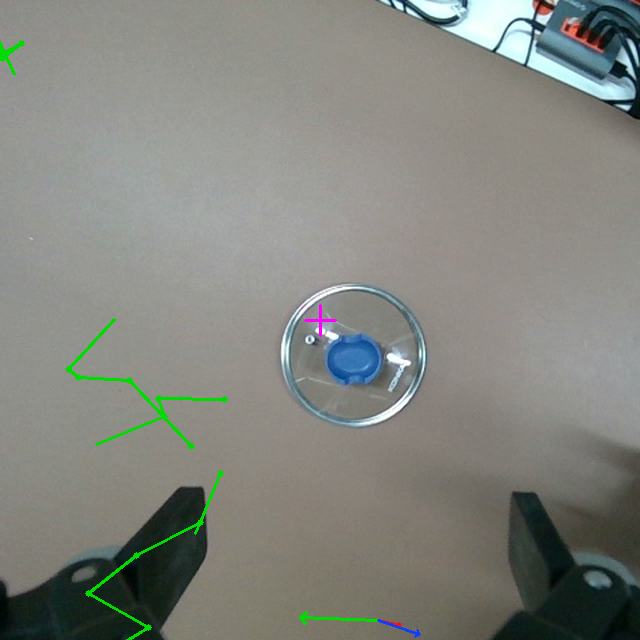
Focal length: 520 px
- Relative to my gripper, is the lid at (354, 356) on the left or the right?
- Left
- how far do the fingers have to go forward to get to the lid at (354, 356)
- Approx. 412 millimetres
